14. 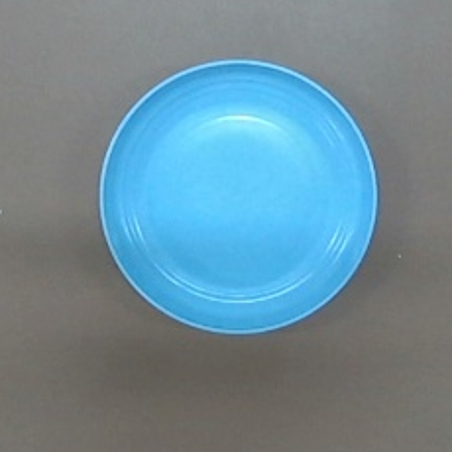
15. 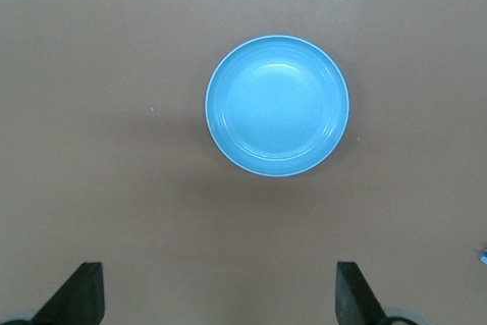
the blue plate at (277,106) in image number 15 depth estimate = 56.0 centimetres
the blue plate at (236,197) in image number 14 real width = 19.9 centimetres
